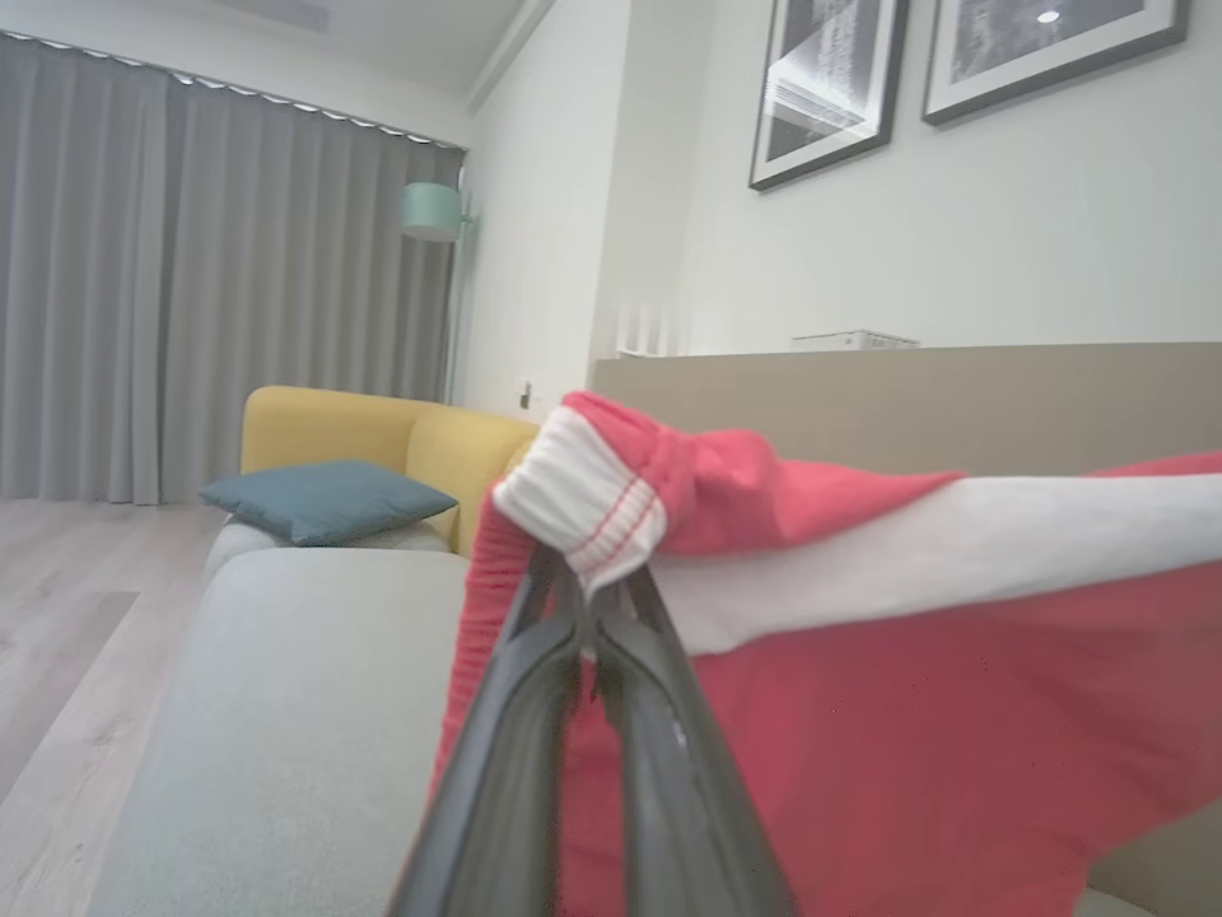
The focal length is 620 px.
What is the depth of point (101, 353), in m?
2.88
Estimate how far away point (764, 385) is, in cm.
118.3
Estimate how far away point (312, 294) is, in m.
3.26
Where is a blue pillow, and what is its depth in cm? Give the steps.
Position in the image: (336, 501)
Opposite edges: (232, 512), (441, 493)
Span in the image = √((441 − 232)² + (512 − 493)²) = 210 px
True span ≈ 51.3 cm
Depth = focal length × true span / span in the image = 620 × 51.3 / 210 = 151.5 cm
